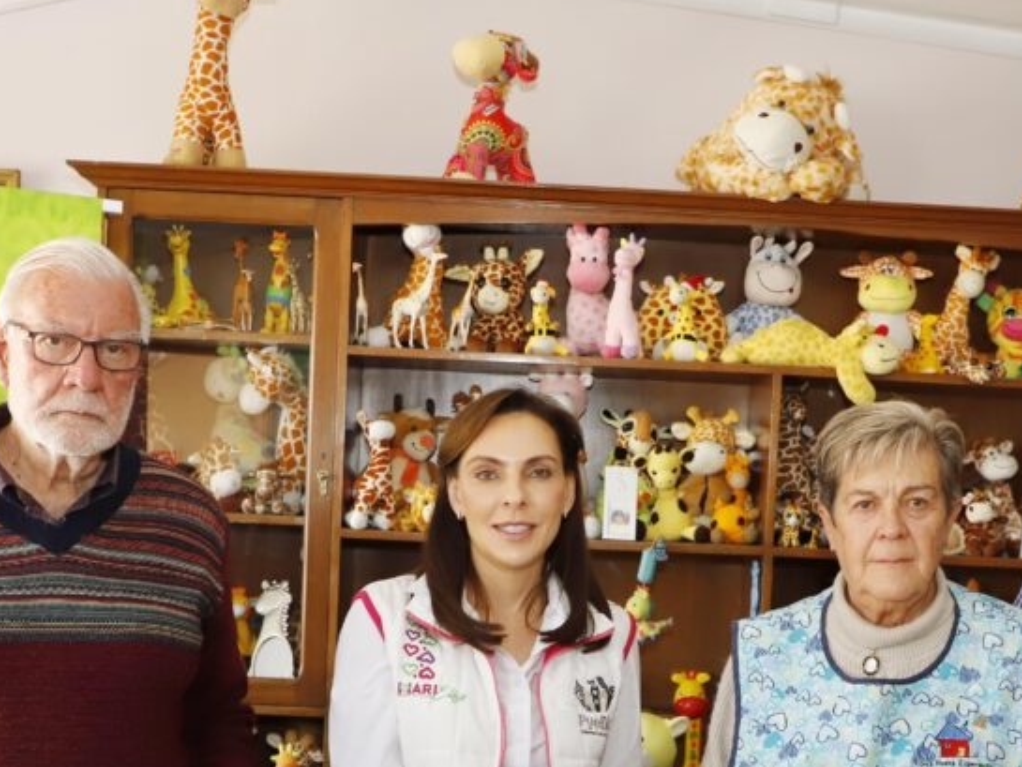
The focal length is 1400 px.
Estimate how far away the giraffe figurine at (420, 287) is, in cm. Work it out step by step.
Edge pixels: (417, 224), (416, 348)
True size ~ 29.6 cm
Size in the image = sqrt((417 - 416)**2 + (348 - 224)**2) = 124 px
Depth = focal length * true size / size in the image = 1400 * 29.6 / 124 = 334.2 cm
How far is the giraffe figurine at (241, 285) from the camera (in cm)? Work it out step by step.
Edge pixels: (242, 238), (241, 331)
True size ~ 22.0 cm
Size in the image = sqrt((242 - 241)**2 + (331 - 238)**2) = 93 px
Depth = focal length * true size / size in the image = 1400 * 22.0 / 93 = 331.2 cm
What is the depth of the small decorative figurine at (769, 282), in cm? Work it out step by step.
Edge pixels: (761, 233), (738, 342)
True size ~ 27.5 cm
Size in the image = sqrt((761 - 738)**2 + (342 - 233)**2) = 111 px
Depth = focal length * true size / size in the image = 1400 * 27.5 / 111 = 346.8 cm
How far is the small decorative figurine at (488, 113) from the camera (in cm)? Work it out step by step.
Edge pixels: (496, 30), (485, 180)
True size ~ 35.8 cm
Size in the image = sqrt((496 - 485)**2 + (180 - 30)**2) = 150 px
Depth = focal length * true size / size in the image = 1400 * 35.8 / 150 = 334.1 cm
